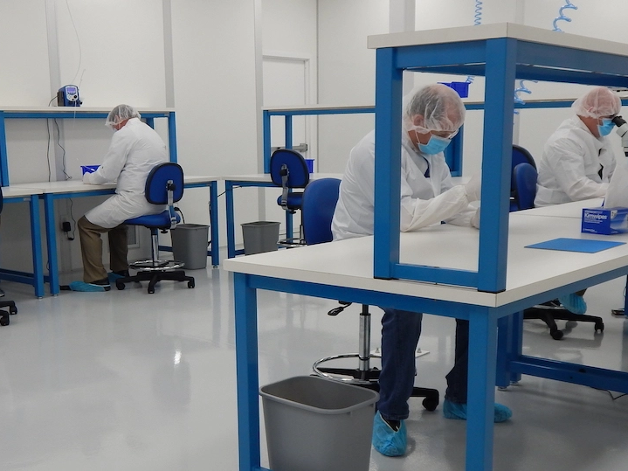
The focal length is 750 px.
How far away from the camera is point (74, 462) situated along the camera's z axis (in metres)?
2.37

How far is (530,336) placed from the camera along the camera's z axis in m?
3.89

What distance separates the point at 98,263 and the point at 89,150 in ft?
4.02

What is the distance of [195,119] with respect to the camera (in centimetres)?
663

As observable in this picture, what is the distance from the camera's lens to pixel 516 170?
393 cm

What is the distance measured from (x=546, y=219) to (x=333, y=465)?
141 cm

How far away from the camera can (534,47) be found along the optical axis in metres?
1.64

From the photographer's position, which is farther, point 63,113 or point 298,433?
point 63,113

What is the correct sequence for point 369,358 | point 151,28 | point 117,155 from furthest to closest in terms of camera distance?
point 151,28, point 117,155, point 369,358

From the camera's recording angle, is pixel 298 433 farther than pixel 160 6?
No

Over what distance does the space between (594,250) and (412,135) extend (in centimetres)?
69

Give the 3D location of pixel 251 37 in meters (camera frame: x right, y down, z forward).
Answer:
(-0.60, -1.88, 7.09)

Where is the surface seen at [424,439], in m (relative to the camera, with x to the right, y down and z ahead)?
(0.37, 0.69, 2.55)

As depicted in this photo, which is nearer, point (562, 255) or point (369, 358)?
point (562, 255)

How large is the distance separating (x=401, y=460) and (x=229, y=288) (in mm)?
2751

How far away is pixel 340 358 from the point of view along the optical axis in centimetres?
340

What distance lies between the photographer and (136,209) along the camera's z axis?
16.2 feet

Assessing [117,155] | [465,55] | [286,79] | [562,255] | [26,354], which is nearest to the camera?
[465,55]

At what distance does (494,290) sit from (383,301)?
0.29 metres

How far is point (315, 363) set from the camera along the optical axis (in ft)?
10.7

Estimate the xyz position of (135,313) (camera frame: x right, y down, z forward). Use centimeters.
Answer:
(-106, 46, 440)

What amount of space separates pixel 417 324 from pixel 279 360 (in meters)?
1.19

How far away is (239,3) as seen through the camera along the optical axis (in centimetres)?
694
